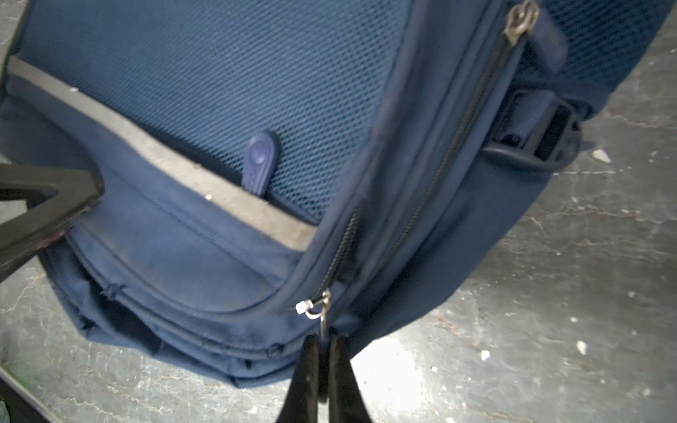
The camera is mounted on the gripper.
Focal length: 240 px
Q1. If I'm looking through this camera, how far away is the surface at <104, 47>?
A1. 12.2 cm

Q2. Looking at this photo, what's the depth of the surface at <69, 76>?
A2. 12.8 cm

Q3. Estimate the camera's range to the surface at <576, 375>.
A3. 13.9 cm

Q4. What's the z-distance of the surface at <47, 306> from the camera?
A4. 28.1 cm

Q5. Compute the norm of the vector from the surface at <576, 375> to the surface at <425, 30>.
A5. 19.6 cm

